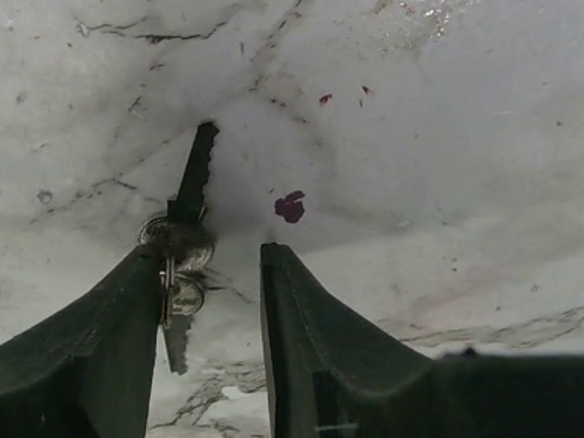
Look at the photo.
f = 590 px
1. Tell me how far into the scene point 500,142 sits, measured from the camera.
about 5.5 inches
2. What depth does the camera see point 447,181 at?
about 5.7 inches
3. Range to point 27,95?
about 4.9 inches
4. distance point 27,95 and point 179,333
about 3.2 inches
